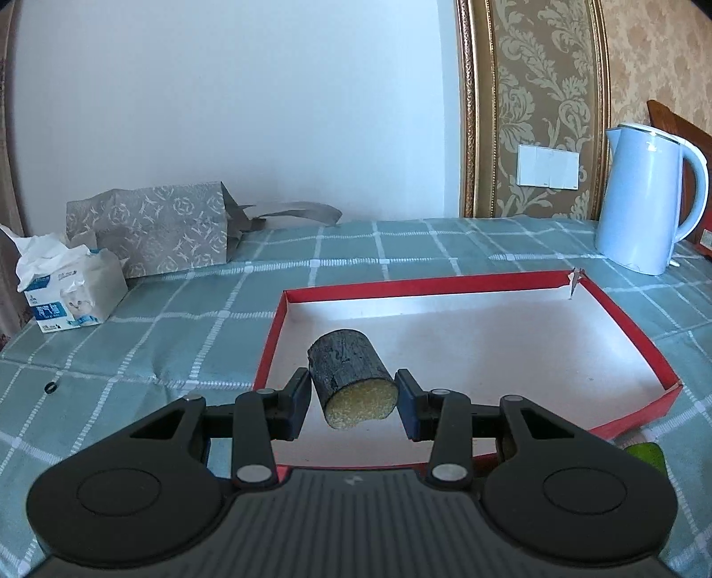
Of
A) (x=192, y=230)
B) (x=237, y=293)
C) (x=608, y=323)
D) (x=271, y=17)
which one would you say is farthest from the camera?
(x=271, y=17)

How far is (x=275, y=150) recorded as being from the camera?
66.4 centimetres

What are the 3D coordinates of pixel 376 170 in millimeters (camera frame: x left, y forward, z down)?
(-50, 699, -278)

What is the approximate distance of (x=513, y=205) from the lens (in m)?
0.648

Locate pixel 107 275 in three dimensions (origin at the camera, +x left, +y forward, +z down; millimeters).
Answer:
(322, 349, -27)

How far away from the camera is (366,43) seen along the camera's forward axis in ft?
1.836

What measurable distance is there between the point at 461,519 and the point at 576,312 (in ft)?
1.096

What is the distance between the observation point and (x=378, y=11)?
0.520 m

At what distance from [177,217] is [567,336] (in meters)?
0.500

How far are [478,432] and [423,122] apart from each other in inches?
28.00

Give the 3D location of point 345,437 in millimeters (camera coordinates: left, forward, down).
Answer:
(6, 204, 92)

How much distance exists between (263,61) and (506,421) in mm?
759

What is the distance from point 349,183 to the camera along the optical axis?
2.333ft

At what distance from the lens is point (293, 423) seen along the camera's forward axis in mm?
98

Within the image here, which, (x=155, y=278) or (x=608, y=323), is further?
(x=155, y=278)

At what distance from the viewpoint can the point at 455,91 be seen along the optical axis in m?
0.550

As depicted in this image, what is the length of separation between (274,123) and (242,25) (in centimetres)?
25.9

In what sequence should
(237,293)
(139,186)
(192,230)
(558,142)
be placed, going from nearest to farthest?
(237,293) → (192,230) → (558,142) → (139,186)

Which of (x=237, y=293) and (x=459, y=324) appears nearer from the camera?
(x=459, y=324)

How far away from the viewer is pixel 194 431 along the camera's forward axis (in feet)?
0.240

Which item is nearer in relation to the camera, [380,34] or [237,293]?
[237,293]

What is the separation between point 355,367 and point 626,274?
1.600 feet

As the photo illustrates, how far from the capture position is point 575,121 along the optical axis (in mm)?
553
